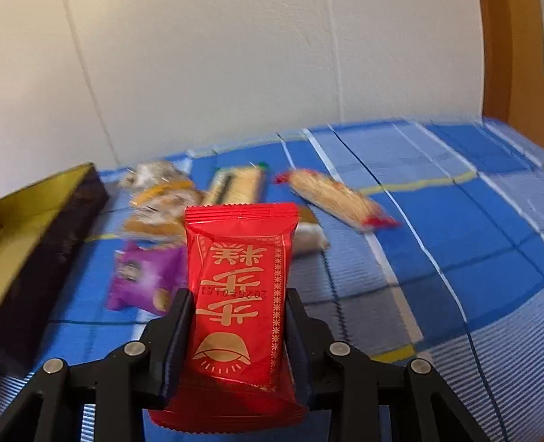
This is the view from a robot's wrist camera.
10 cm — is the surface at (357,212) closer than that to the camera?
nope
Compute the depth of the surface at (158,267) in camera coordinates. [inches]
6.7 in
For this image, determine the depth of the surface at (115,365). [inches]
2.5 in
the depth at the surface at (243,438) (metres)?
0.110 m
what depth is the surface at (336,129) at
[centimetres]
39.6 cm
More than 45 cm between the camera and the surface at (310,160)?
nope
